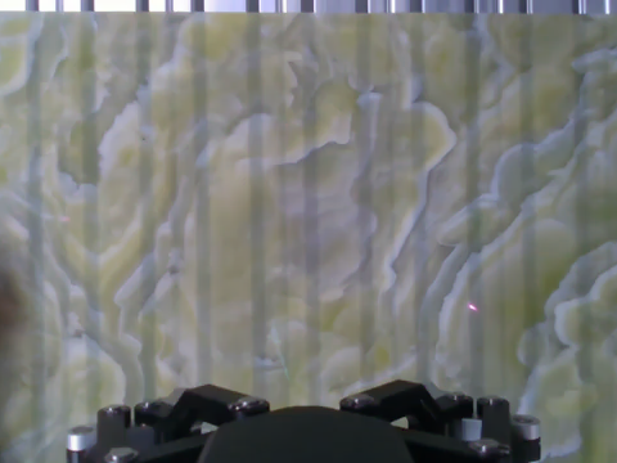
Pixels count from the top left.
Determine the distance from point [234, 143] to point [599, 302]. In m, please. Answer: 0.281 m
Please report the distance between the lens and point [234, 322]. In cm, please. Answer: 41.1 cm.
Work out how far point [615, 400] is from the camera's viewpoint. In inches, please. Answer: 16.1 in.
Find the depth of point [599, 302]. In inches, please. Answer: 16.1 in from the camera.
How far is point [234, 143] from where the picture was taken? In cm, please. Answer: 41.2 cm or so.
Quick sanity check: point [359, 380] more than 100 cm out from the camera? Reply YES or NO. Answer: NO
